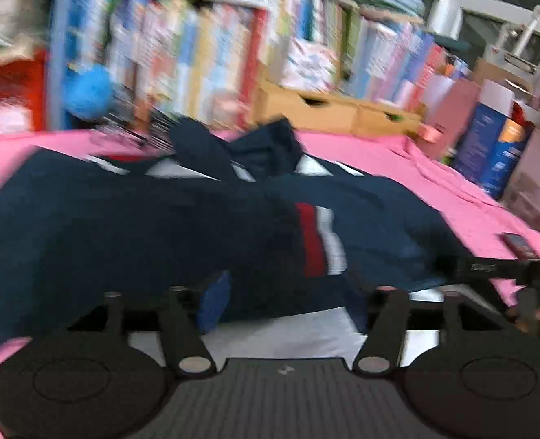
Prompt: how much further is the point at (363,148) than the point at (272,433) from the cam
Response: around 55.5 centimetres

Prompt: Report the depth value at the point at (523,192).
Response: around 50.7 centimetres

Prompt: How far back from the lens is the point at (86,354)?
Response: around 5.8 centimetres

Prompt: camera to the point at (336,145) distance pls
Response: around 56.9 centimetres

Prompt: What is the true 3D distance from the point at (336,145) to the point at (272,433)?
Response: around 57.0 centimetres

